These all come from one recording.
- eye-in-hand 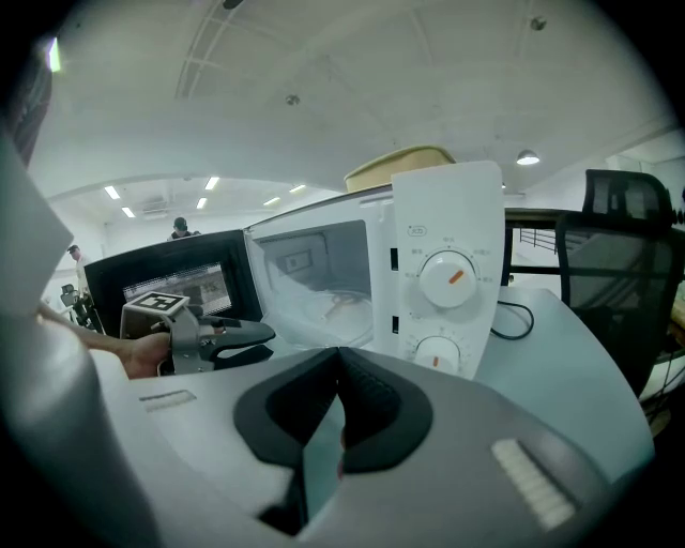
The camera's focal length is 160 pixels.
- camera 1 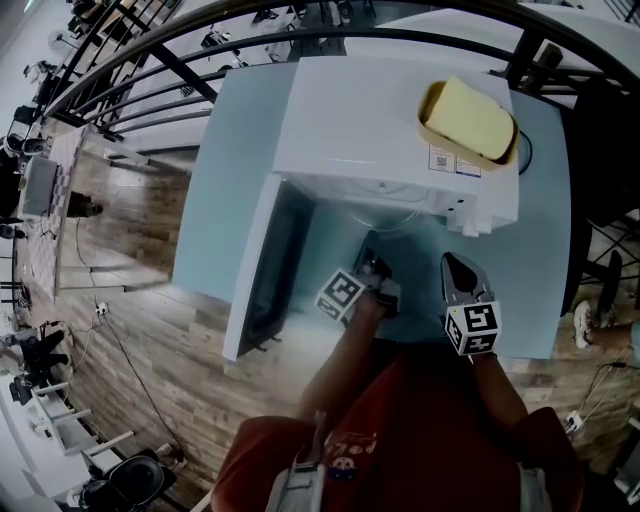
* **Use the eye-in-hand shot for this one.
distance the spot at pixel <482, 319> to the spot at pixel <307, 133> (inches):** 132
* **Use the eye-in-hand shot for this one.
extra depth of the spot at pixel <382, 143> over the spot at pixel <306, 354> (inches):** 115
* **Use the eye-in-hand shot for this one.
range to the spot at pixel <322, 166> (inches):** 118
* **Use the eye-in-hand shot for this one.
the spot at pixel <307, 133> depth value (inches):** 91
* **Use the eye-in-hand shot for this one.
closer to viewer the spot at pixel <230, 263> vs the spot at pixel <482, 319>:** spot at pixel <482, 319>
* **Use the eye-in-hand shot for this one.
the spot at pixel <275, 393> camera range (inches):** 2
